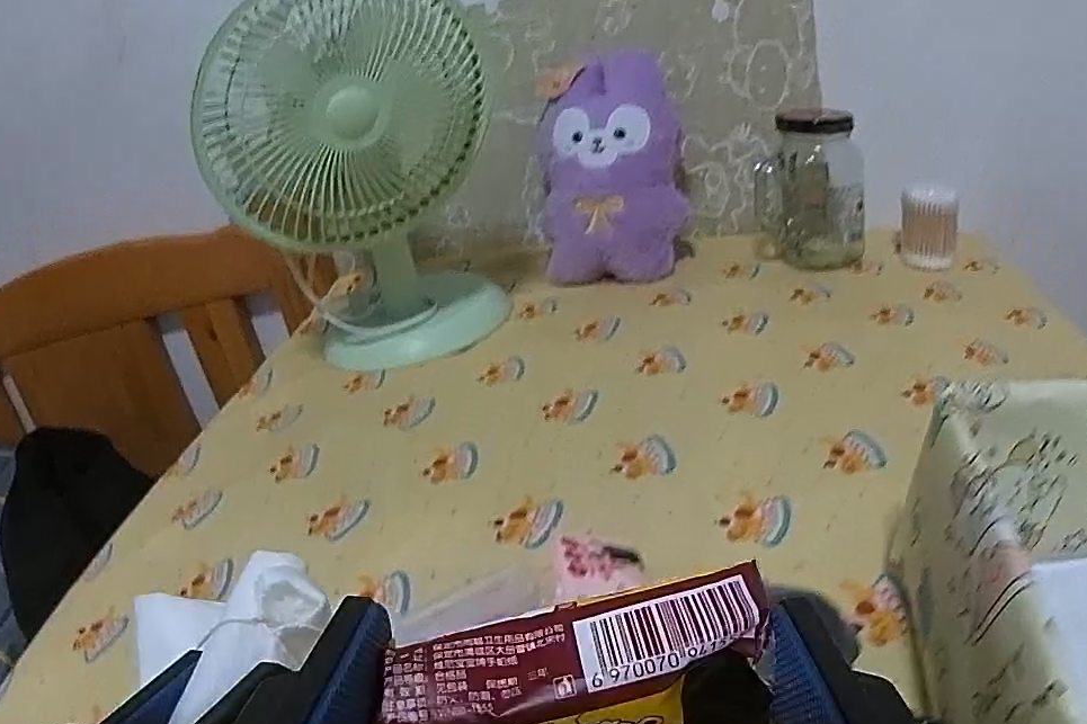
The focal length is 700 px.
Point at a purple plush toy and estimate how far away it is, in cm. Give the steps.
Pixel: (609, 137)
Endpoints: (545, 169), (677, 165)
Span in pixels = √((677 - 545)² + (169 - 165)²) = 132 px
Actual span ≈ 12.1 cm
Distance from the camera = focal length · actual span / span in pixels = 700 · 12.1 / 132 = 64.2 cm
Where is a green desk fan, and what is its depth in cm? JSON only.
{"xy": [340, 97], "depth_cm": 39.7}
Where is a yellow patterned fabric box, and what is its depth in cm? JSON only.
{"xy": [1034, 473], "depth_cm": 22.8}
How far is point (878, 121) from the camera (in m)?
0.619
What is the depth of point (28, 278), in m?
0.774
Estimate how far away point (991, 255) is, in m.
0.587
